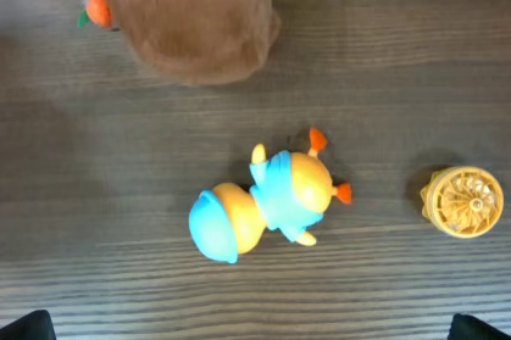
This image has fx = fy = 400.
Prompt: Ranking the objects by how close they appear to the image's bottom edge, closest first, does the brown plush toy at (193, 15) rank above the yellow toy at (461, 194)?
Response: No.

Prompt: Leave the leftmost of the two items and take the other. Which one gets taken, the yellow toy at (461, 194) or the brown plush toy at (193, 15)?
Response: The yellow toy.

Prompt: Suppose a bug flipped the camera feed horizontally. Would the yellow toy at (461, 194) then show up to the left or right of the brown plush toy at (193, 15)?
Response: Left.

